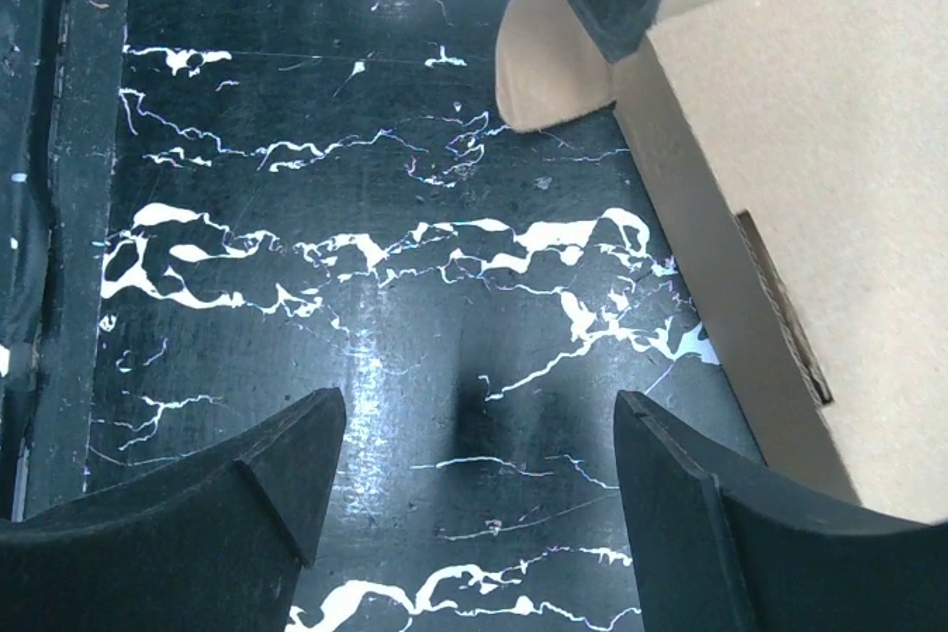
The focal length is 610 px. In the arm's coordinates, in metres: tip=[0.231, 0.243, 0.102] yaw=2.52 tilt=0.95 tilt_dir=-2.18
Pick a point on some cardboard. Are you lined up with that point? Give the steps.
Cardboard: at (875, 117)
Going straight down, the gripper lands at: (486, 395)
Gap right in the image ≈ 0.113 m
Gap up in the image ≈ 0.080 m
Image right, in the arm's axes = (cos(yaw), sin(yaw)) = (cos(2.52), sin(2.52)) = (-0.813, 0.582)
Image up, in the arm's axes = (-sin(yaw), cos(yaw)) = (-0.582, -0.813)
Move = gap right × image right + gap up × image up = 0.113 × (-0.813, 0.582) + 0.080 × (-0.582, -0.813) = (-0.138, 0.001) m
Goal = tip + move = (0.231, 0.243) + (-0.138, 0.001) = (0.093, 0.244) m
Length of the move = √((-0.138)² + 0.001²) = 0.138 m
Lined up (within 0.02 m)? 0.138 ≥ 0.02, so no
